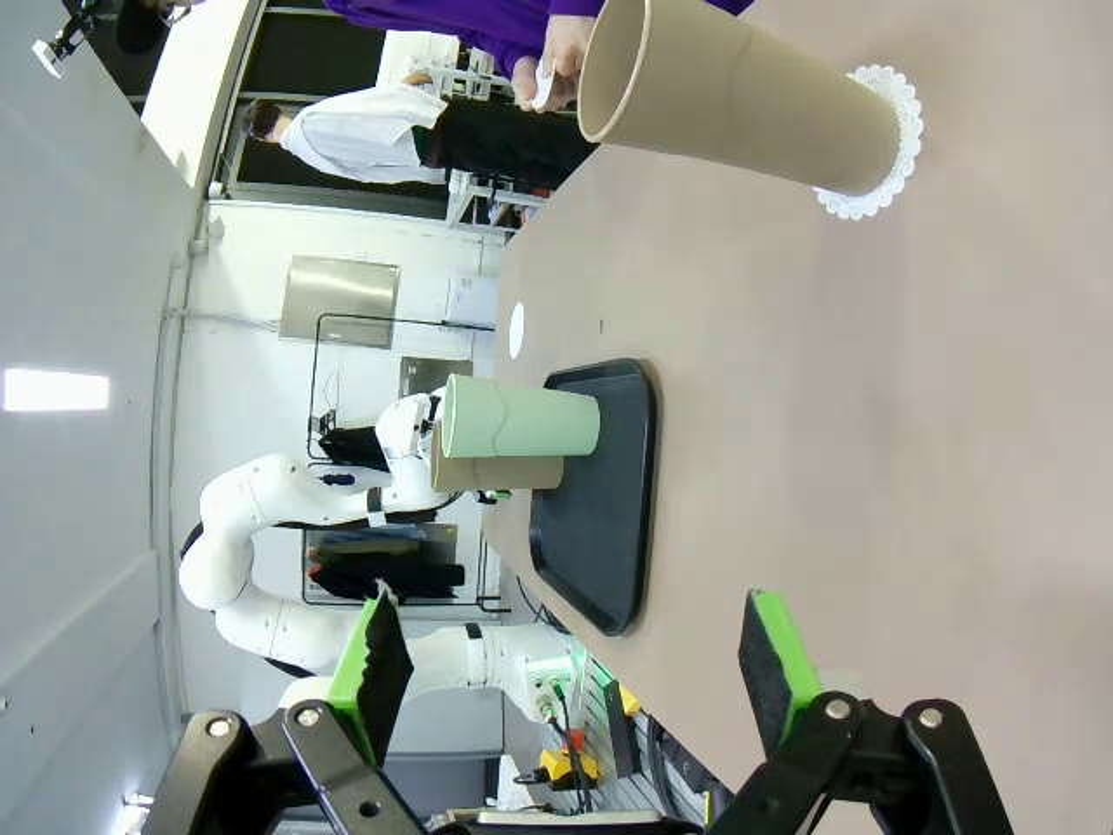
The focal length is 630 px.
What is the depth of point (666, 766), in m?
0.743
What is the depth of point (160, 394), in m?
3.449
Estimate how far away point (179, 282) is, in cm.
361.5
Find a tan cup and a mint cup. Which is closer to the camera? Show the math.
Tan cup: at (682, 79), depth ≈ 23.0 cm
Mint cup: at (493, 418), depth ≈ 62.0 cm
Comparison: 23.0 < 62.0
Closer to the camera: tan cup
